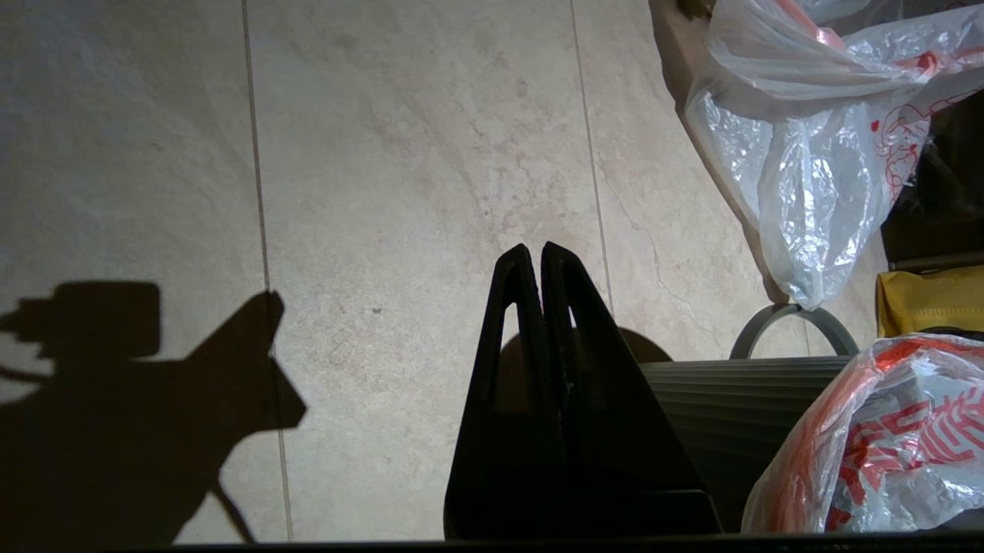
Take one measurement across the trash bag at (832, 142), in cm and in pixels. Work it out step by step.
Physical span ≈ 26.8 cm
Edges: (828, 298), (836, 34)
Span in pixels = √((836 − 828)² + (298 − 34)²) = 264 px
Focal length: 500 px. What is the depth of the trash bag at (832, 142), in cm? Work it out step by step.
Distance = focal length × physical span / span in pixels = 500 × 26.8 / 264 = 50.8 cm
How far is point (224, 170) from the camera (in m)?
0.345
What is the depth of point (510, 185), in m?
0.447
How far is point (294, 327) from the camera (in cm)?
35.4
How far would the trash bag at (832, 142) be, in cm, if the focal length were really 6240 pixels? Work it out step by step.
Distance = focal length × physical span / span in pixels = 6240 × 26.8 / 264 = 633.5 cm
